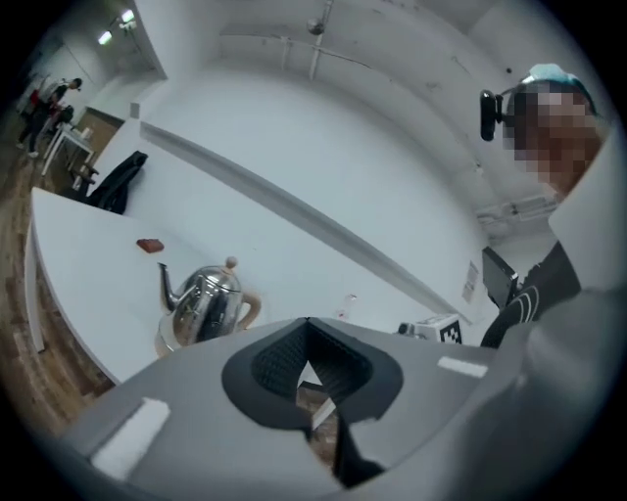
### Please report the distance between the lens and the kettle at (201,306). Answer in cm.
21.5 centimetres

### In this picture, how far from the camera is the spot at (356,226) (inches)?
47.7 inches

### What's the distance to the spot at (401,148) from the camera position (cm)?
140.9 centimetres

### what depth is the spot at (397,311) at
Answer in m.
1.397 metres

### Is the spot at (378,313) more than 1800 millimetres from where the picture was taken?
no

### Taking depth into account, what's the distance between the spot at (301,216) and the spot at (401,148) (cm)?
149.1 centimetres

